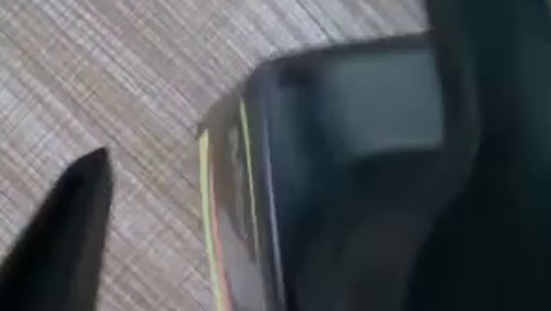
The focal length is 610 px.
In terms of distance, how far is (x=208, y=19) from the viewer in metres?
0.17

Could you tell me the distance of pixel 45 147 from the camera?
160 mm

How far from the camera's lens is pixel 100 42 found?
163 millimetres

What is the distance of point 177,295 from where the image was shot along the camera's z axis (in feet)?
0.56

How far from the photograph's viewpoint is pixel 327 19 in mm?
177

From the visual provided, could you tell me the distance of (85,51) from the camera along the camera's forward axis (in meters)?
0.16

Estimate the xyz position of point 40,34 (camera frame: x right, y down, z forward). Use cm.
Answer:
(-6.2, -3.2, 15.9)

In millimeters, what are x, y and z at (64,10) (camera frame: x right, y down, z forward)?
(-56, -38, 161)

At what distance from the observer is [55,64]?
160mm

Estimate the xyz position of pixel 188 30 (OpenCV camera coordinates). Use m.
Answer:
(-0.024, -0.034, 0.168)

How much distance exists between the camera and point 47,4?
16.0cm

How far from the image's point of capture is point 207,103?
0.557 feet
